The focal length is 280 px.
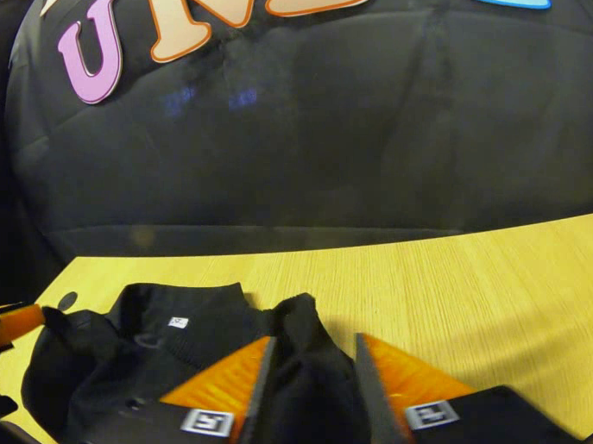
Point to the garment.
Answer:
(165, 349)

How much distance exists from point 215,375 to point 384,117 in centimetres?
35.5

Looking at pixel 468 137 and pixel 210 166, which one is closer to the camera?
pixel 468 137

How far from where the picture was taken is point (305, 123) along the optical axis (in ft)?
1.197

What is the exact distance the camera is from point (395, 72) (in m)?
0.293

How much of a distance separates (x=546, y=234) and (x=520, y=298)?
0.125 m

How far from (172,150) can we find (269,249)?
26.4 cm

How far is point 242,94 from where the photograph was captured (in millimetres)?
363

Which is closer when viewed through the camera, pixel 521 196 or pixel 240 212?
pixel 521 196

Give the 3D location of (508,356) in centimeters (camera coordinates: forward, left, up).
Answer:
(13.5, -14.9, -10.5)

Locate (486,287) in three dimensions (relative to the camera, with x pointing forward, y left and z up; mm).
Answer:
(199, -164, -62)

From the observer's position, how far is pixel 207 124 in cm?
40.3

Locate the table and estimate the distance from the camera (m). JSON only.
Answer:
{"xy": [492, 298], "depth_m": 0.187}

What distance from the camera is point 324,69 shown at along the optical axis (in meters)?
0.316

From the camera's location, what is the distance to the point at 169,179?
0.480 meters

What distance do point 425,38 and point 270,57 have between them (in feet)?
0.669

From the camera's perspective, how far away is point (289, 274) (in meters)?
0.294

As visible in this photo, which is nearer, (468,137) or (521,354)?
(521,354)

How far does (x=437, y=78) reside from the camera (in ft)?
0.917
